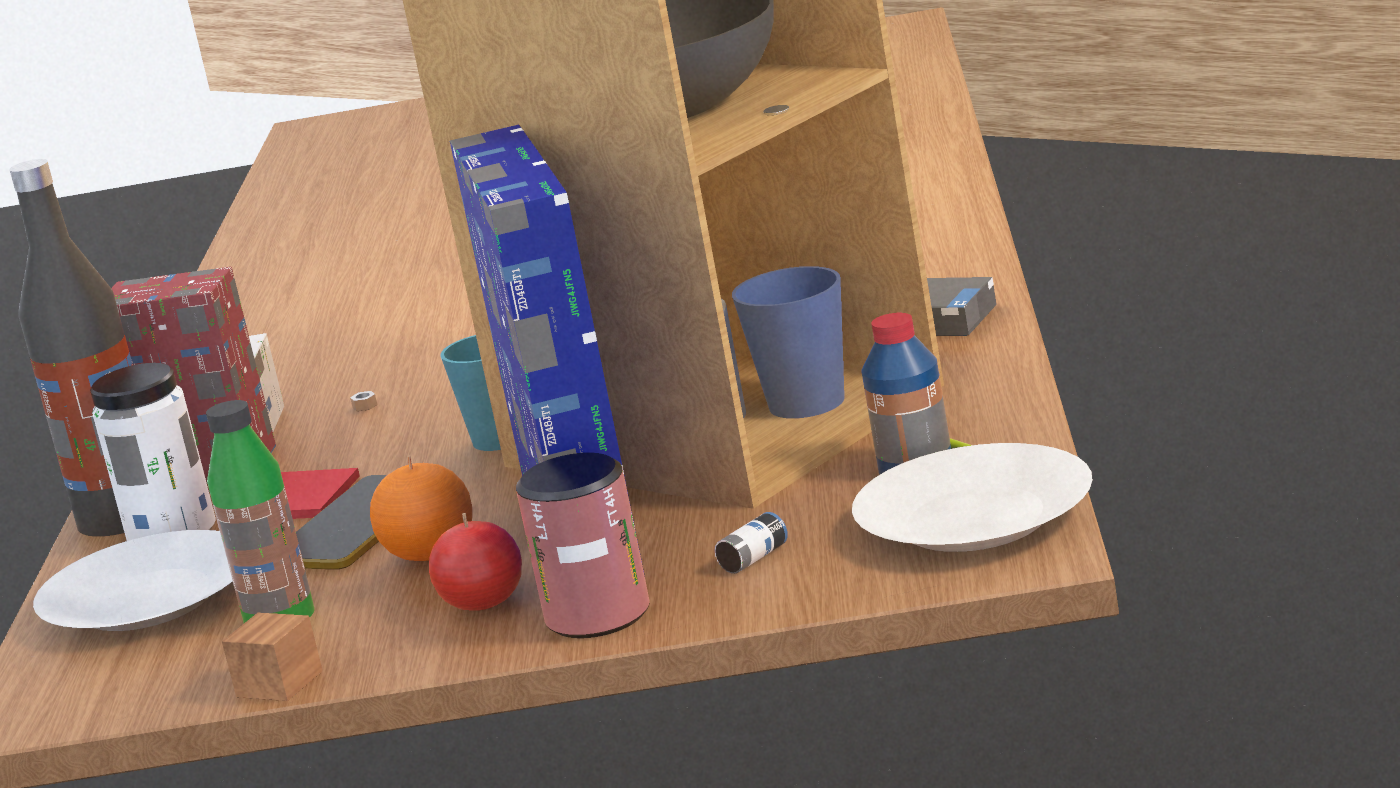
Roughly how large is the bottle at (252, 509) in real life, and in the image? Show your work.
Physical span: about 15.8 cm
Edges: (225, 402), (278, 613)
Apparent span = sqrt((278 - 225)^2 + (613 - 402)^2) = 218 px
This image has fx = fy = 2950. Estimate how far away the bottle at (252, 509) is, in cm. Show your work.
Depth = focal length * physical span / apparent span = 2950 * 15.8 / 218 = 213.8 cm
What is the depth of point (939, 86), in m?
3.158
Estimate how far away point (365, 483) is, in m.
2.346
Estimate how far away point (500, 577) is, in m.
2.070
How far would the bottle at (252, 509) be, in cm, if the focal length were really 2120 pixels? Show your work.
Depth = focal length * physical span / apparent span = 2120 * 15.8 / 218 = 153.7 cm
